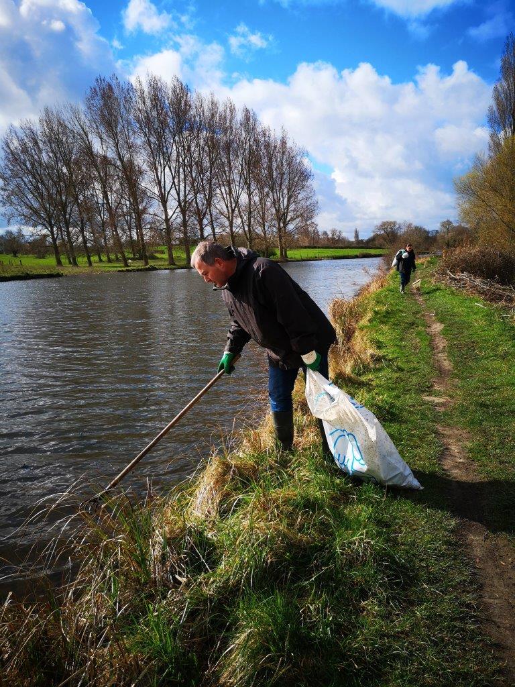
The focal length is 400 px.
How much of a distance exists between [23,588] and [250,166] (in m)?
47.6

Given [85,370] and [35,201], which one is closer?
[85,370]

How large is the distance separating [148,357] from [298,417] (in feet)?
17.2

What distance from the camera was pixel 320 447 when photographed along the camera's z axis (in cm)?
378

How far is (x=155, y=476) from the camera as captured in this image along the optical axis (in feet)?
14.3

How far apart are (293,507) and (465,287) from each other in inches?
530

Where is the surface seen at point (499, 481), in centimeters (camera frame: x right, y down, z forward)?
(202, 115, 332)

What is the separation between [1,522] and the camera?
3.72 m

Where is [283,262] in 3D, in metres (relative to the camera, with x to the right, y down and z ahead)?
(3.07, -9.62, 47.47)

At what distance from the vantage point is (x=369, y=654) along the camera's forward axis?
1969 millimetres

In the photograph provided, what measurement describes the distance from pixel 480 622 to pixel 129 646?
185 cm

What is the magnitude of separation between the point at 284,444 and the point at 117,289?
21.2 metres

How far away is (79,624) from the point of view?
2.21m

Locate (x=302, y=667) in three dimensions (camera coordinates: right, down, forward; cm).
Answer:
(22, 157, 193)

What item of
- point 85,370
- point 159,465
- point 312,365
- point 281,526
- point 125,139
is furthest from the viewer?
point 125,139

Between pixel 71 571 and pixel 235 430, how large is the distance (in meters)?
2.68

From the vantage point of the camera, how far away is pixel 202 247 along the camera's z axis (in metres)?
3.17

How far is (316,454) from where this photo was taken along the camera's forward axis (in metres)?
3.68

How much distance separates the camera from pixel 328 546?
2.64 meters

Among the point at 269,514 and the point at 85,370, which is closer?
the point at 269,514

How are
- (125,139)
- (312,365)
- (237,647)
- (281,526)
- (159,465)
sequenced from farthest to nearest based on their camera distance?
(125,139) > (159,465) > (312,365) > (281,526) > (237,647)

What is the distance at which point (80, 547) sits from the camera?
9.78 feet

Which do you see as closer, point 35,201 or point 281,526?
point 281,526
